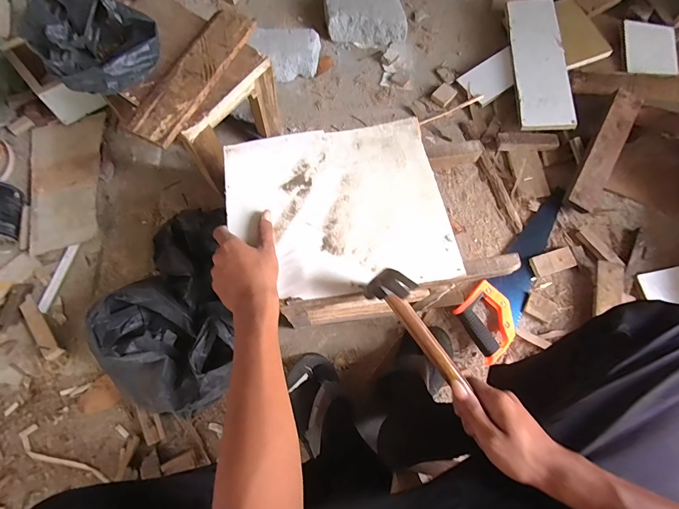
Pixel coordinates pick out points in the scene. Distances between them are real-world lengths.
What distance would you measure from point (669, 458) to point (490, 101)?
0.781 meters

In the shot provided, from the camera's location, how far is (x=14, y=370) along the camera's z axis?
0.690 meters

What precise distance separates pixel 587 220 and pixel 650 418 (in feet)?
1.624

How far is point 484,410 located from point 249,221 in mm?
378

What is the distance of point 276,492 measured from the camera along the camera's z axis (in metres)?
0.289

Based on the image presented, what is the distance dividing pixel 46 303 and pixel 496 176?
1.006 metres

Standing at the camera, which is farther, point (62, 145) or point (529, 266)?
point (62, 145)

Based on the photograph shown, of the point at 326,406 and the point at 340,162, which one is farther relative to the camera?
the point at 326,406

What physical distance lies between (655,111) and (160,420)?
1.245m

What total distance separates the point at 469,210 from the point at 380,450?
0.529 meters

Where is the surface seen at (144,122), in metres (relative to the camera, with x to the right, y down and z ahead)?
(-0.326, -0.220, 0.595)

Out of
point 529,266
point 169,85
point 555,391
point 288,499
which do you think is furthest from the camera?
point 529,266

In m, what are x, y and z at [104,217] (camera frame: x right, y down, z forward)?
(-0.519, -0.081, 0.785)

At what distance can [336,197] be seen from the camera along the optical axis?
1.710 ft

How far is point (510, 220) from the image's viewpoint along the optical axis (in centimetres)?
79.8

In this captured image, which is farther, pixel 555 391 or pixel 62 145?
pixel 62 145

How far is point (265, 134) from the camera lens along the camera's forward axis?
0.809 metres

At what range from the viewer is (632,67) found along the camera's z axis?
3.031ft

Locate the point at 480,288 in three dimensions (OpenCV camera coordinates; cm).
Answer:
(28.8, 7.0, 72.8)

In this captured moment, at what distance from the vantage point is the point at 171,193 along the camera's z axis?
2.683 feet

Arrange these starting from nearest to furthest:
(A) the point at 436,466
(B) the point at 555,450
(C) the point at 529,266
(B) the point at 555,450 < (A) the point at 436,466 < (C) the point at 529,266

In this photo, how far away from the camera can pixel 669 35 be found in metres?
0.936

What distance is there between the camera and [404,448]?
58.7 centimetres
